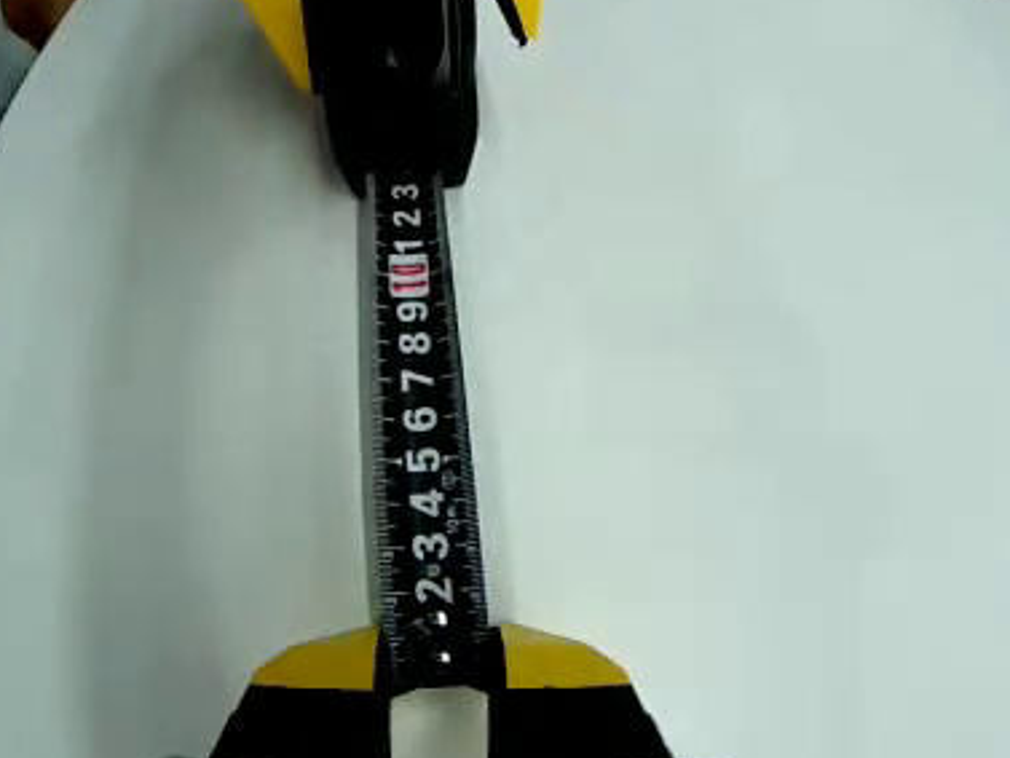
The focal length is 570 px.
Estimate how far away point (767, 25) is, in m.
0.21
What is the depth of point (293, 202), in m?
0.17
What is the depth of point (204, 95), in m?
0.20
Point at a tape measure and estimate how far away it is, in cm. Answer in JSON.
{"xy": [432, 614], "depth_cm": 11.4}
